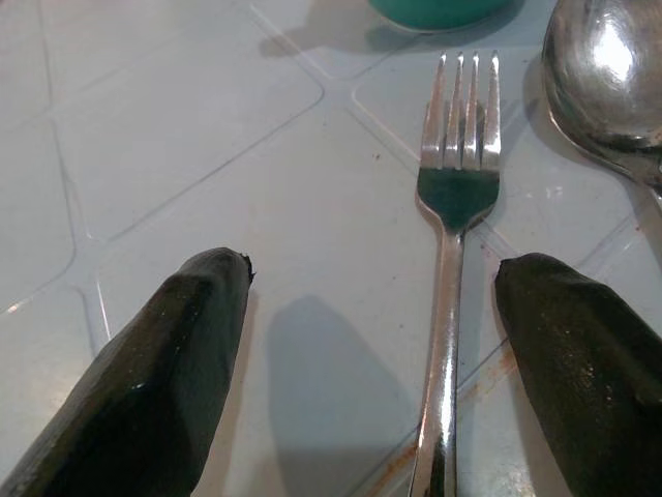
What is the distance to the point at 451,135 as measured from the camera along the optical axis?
0.131m

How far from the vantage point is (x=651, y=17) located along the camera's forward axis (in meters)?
0.111

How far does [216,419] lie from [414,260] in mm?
64

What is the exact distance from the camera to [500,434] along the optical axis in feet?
0.284

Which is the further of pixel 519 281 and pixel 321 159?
pixel 321 159

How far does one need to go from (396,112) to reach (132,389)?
12.4 centimetres

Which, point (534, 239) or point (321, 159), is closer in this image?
point (534, 239)

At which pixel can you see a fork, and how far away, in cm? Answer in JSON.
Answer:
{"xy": [456, 208], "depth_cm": 11.6}

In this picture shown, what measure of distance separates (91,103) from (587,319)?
0.216 metres

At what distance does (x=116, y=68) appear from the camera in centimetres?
21.2

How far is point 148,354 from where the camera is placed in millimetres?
62

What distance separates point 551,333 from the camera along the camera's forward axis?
0.074 m

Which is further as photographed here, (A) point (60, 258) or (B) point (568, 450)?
(A) point (60, 258)

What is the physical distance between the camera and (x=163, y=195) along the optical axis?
0.492ft

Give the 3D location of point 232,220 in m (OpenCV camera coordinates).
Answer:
(-0.031, -0.006, 0.136)

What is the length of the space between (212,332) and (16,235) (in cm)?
12.2

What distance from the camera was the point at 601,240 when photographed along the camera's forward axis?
106 mm

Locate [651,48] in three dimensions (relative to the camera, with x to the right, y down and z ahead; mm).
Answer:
(85, -50, 109)
